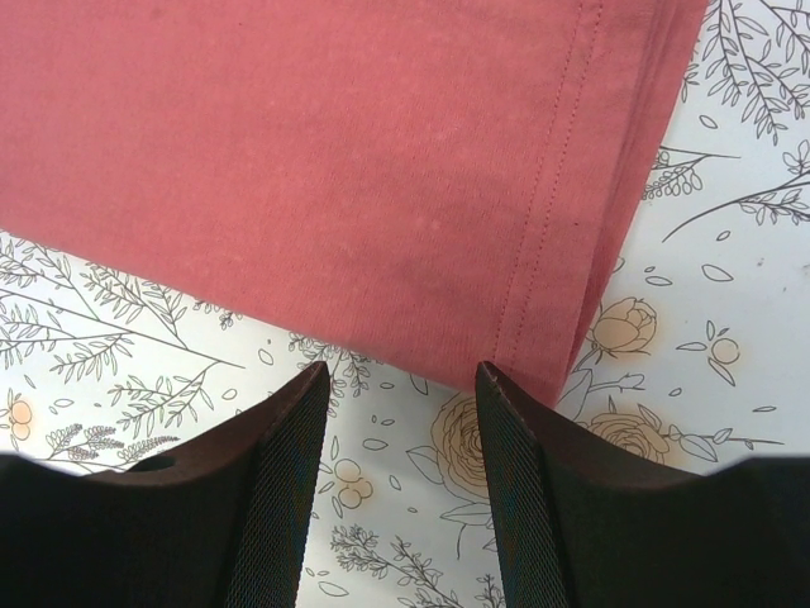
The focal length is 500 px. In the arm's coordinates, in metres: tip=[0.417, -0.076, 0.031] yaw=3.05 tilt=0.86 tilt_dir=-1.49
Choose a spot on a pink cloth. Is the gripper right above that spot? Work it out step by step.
Pink cloth: at (398, 180)
Where the gripper would land: (411, 365)
Offset right in the image ≈ -0.005 m
Offset up in the image ≈ 0.061 m
Image right, in the arm's axes = (cos(yaw), sin(yaw)) = (cos(3.05), sin(3.05)) = (-0.996, 0.091)
Image up, in the arm's axes = (-sin(yaw), cos(yaw)) = (-0.091, -0.996)
Move = offset right * image right + offset up * image up = -0.005 * (-0.996, 0.091) + 0.061 * (-0.091, -0.996) = (-0.001, -0.061) m
New position = tip + move = (0.417, -0.076) + (-0.001, -0.061) = (0.416, -0.137) m
Distance to move = sqrt((-0.001)^2 + (-0.061)^2) = 0.061 m
Lined up (within 0.02 m)? 0.061 >= 0.02, so no
